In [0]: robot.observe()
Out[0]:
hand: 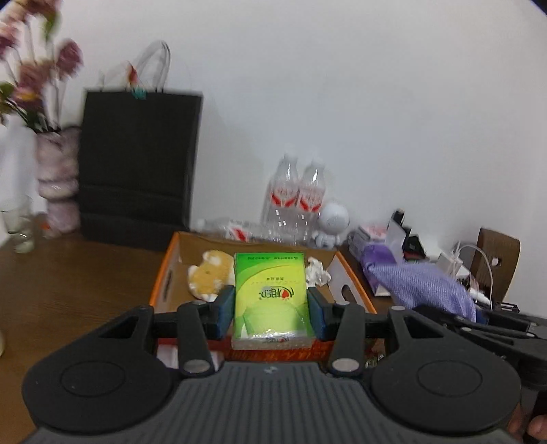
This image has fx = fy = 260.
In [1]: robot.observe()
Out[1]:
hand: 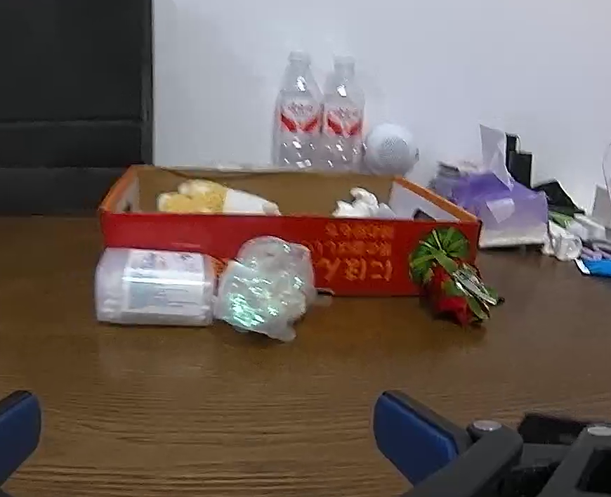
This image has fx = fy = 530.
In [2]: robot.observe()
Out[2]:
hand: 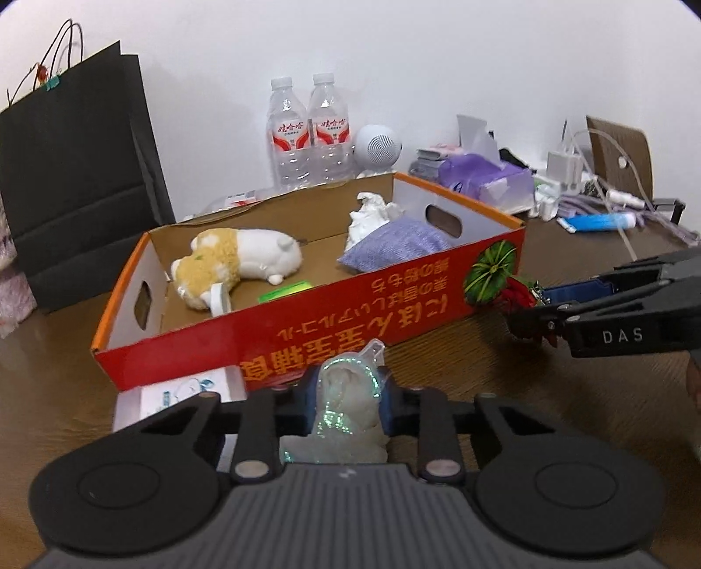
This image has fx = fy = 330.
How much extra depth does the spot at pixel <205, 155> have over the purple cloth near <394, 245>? approximately 16.9 cm
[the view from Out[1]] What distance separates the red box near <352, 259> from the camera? approximately 44.3 cm
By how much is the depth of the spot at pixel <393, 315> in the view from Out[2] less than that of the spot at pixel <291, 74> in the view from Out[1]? 51.0 cm
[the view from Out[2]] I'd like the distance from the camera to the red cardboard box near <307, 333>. approximately 20.3 cm
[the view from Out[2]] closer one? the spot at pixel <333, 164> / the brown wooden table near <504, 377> the brown wooden table near <504, 377>
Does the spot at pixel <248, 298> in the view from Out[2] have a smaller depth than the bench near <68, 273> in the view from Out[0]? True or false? true
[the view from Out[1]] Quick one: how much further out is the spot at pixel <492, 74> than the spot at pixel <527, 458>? approximately 72.8 cm
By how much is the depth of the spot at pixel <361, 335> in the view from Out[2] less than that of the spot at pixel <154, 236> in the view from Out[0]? 27.7 cm
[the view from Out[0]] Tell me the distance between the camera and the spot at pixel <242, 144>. approximately 56.1 cm
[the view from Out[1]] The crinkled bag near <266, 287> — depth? approximately 34.7 cm
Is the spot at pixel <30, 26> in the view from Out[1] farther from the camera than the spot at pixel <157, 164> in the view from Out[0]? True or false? true
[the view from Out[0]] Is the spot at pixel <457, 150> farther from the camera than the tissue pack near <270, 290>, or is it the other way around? the spot at pixel <457, 150>
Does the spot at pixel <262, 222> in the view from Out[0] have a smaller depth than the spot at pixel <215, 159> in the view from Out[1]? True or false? true
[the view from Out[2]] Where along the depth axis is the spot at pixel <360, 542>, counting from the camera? approximately 4.1 cm
